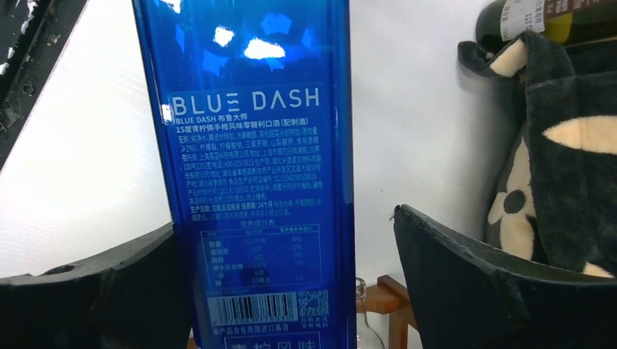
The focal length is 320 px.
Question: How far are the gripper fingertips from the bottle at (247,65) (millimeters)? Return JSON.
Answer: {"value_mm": 81}

